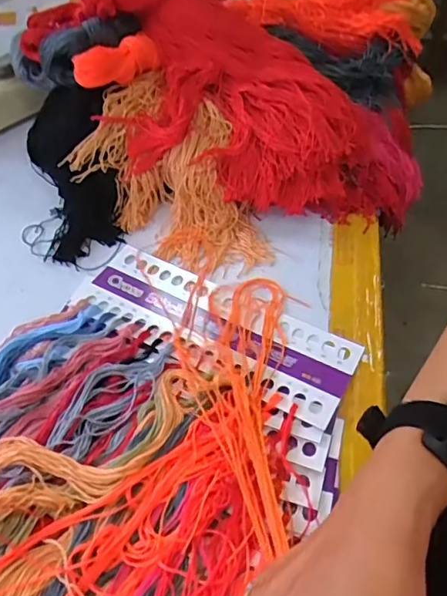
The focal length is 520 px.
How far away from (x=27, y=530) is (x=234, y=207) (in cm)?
32.3

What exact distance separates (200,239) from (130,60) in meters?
0.212

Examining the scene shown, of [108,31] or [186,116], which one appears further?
[108,31]

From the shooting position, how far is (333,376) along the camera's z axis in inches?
15.97

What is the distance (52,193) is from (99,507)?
0.352m

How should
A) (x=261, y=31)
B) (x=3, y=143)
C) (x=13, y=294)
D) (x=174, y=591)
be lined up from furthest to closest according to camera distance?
(x=3, y=143) > (x=261, y=31) > (x=13, y=294) > (x=174, y=591)

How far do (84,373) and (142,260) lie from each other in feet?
0.429

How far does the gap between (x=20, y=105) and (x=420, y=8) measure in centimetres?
57.1

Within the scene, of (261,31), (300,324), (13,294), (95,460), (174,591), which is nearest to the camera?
(174,591)

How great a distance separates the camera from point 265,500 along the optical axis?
0.343 metres

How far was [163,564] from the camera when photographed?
32.1cm

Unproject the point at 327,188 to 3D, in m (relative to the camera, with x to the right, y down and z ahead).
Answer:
(0.103, -0.108, 0.503)

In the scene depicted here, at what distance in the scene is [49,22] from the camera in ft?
2.007

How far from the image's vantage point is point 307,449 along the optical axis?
371mm

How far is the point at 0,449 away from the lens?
357mm

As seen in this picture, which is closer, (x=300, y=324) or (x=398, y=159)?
(x=300, y=324)

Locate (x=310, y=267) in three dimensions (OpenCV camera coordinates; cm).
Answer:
(8.0, -2.9, 47.8)

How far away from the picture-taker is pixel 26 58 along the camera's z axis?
59.8cm

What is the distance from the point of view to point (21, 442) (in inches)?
14.25

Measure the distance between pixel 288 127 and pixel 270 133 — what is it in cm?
1.9

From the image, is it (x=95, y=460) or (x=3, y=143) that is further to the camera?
(x=3, y=143)

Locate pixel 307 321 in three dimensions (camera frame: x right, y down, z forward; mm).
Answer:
(72, 20, 441)

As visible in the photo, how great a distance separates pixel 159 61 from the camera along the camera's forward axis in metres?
0.555
